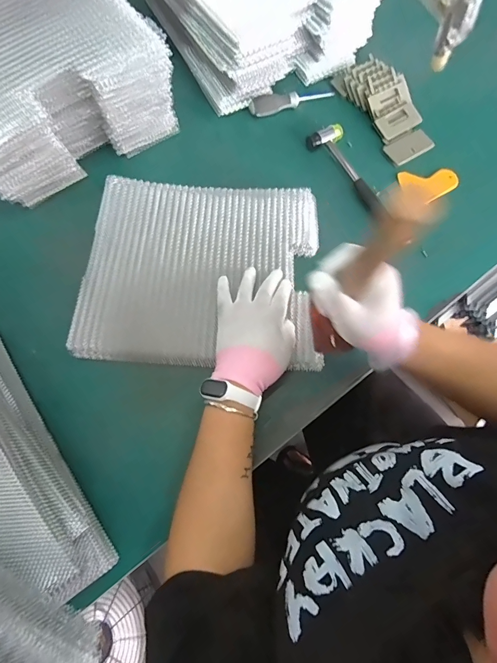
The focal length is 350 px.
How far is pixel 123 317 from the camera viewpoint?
0.48 m

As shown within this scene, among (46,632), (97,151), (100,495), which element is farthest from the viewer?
(97,151)

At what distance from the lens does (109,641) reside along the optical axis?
2.506 ft

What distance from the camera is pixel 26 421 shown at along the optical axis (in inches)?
15.92

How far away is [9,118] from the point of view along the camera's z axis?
40.2cm

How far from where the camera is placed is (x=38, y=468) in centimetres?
35.6

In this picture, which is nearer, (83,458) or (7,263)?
(83,458)

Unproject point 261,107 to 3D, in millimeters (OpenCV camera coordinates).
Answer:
(23, -382, 602)

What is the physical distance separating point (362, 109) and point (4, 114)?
0.55 metres

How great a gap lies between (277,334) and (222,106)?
1.415 feet

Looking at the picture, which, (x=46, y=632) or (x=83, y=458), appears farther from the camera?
(x=83, y=458)

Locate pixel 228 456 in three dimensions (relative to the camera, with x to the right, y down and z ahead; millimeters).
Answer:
(-21, 136, 384)

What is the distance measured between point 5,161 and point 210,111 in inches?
13.30

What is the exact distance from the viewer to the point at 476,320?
2.193 ft

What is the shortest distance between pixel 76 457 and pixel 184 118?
566 millimetres

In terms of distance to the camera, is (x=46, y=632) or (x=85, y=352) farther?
(x=85, y=352)

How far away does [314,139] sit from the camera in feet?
1.91

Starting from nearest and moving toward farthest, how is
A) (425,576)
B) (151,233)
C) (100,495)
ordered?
(425,576) < (100,495) < (151,233)

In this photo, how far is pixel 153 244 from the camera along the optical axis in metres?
0.51

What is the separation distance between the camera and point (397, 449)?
33.2 centimetres

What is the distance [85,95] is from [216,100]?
0.22 metres

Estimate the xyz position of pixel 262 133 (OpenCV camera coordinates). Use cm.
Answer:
(2.4, -34.8, 62.2)

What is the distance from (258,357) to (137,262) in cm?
22.9
